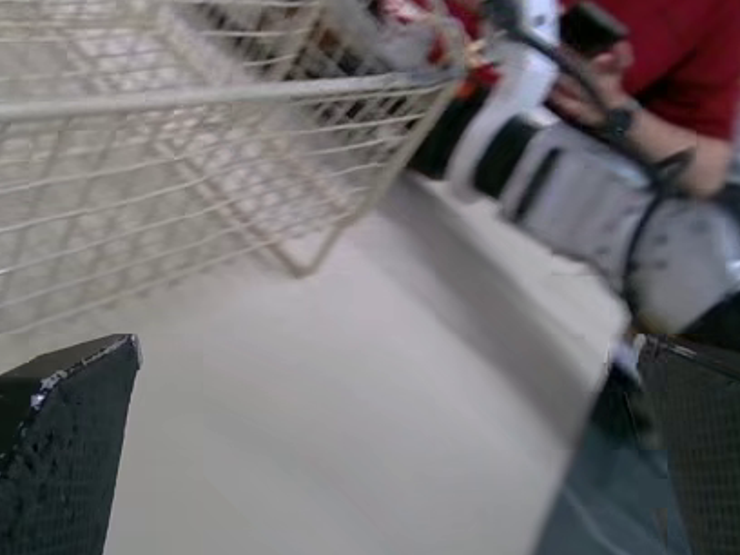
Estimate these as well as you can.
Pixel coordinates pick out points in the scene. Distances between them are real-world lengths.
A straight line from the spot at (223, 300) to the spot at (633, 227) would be 192 mm long.
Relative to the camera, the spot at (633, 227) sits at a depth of 336 mm.
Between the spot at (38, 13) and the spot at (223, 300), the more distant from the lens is the spot at (38, 13).
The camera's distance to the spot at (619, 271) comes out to 344 mm.
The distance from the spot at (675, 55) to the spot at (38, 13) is 1051 mm.
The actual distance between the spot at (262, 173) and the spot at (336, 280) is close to 56 mm.
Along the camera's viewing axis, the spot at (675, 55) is 1132 mm out.
